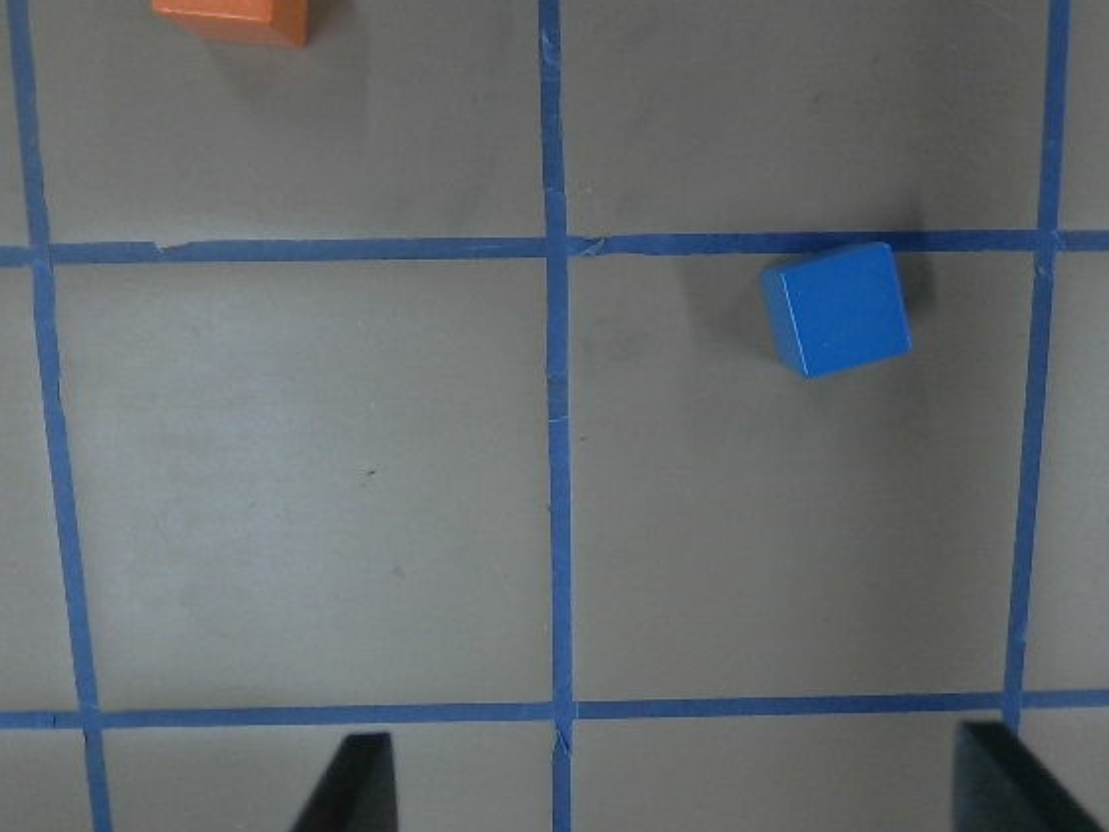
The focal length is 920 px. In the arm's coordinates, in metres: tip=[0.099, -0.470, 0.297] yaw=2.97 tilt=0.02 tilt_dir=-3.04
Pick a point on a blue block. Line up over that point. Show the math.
Blue block: pixel (836, 306)
Spot straight below the gripper: (613, 467)
Gap right in the image ≈ 0.097 m
Gap up in the image ≈ 0.077 m
Image right, in the arm's axes = (cos(yaw), sin(yaw)) = (cos(2.97), sin(2.97)) = (-0.985, 0.171)
Image up, in the arm's axes = (-sin(yaw), cos(yaw)) = (-0.171, -0.985)
Move = gap right * image right + gap up * image up = 0.097 * (-0.985, 0.171) + 0.077 * (-0.171, -0.985) = (-0.109, -0.059) m
Target = tip + move = (0.099, -0.470) + (-0.109, -0.059) = (-0.010, -0.529) m
Length of the move = sqrt((-0.109)^2 + (-0.059)^2) = 0.124 m
Lined up before the move (within 0.02 m)? 0.124 >= 0.02, so no
